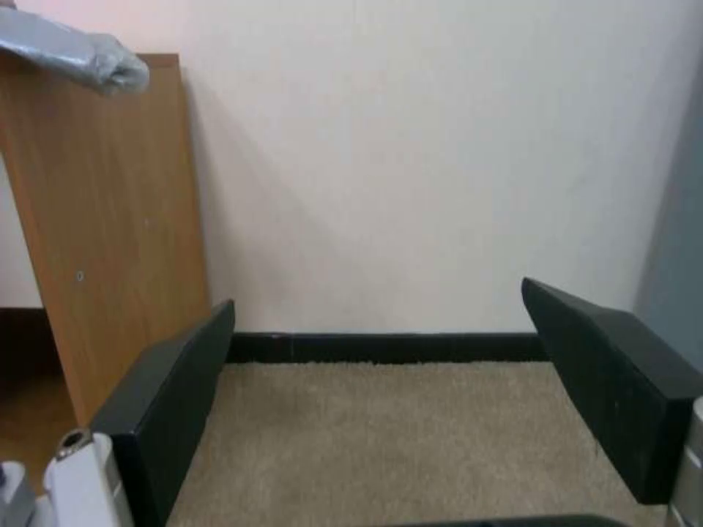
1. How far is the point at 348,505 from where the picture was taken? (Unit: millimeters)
about 519 mm
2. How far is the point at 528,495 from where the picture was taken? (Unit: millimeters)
about 531 mm
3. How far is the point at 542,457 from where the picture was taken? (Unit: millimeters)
about 578 mm
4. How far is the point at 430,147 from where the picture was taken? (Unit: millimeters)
about 613 mm
